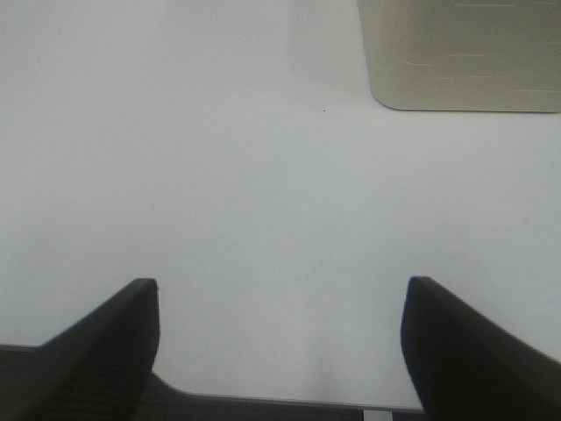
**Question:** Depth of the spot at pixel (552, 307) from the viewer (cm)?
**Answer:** 31

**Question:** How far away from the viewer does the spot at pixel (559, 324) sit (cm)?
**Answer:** 31

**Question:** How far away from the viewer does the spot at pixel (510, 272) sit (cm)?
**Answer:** 33

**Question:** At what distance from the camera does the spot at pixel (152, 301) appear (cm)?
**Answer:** 11

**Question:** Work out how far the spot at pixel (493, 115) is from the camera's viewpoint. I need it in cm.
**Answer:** 41

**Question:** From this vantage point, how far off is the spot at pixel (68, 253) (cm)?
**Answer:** 33

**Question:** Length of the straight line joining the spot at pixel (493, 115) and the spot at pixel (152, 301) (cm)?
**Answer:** 39

